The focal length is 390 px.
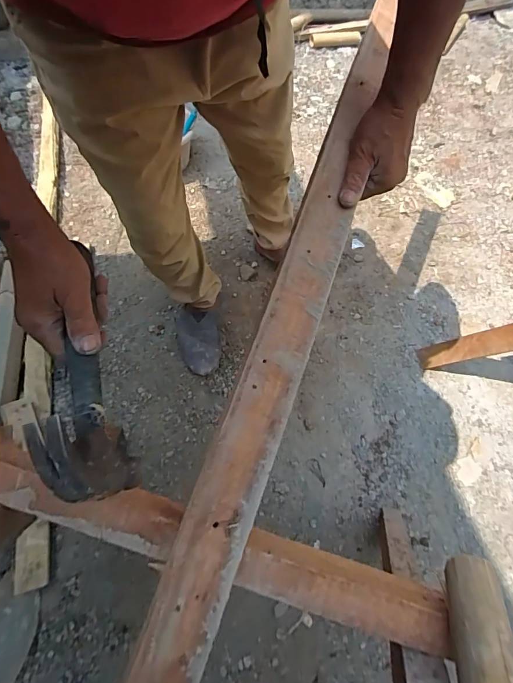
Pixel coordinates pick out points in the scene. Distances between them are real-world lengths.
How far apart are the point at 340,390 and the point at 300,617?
46.7cm

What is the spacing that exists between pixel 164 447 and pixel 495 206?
134.4 centimetres

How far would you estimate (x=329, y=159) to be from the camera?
417 millimetres

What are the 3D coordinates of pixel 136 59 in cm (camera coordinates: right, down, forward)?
(-14.7, -35.3, 44.2)

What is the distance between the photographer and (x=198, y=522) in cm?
41.1

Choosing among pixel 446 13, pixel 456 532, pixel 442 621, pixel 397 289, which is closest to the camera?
pixel 446 13

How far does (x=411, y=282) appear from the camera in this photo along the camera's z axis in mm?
1180

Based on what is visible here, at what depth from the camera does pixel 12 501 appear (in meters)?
0.476

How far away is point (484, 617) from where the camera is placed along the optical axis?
15.05 inches

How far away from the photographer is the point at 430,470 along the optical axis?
97.3cm

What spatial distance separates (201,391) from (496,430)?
749mm

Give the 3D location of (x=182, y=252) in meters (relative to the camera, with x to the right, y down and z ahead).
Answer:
(-0.143, -0.187, 0.767)

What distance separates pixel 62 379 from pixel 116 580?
469 mm

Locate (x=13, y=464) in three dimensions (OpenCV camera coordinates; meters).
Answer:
(-0.263, 0.125, 0.480)

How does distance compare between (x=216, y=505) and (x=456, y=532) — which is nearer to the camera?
(x=216, y=505)

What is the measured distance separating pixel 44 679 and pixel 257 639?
1.350ft

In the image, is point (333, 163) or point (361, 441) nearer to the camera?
point (333, 163)

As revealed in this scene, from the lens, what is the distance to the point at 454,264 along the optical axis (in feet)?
3.979

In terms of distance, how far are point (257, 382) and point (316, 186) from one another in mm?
223

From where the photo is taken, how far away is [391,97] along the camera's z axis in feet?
1.224

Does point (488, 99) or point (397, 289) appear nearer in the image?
point (397, 289)

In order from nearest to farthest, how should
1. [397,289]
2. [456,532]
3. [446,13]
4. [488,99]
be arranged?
[446,13]
[456,532]
[397,289]
[488,99]

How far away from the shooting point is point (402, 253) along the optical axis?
122.2 centimetres
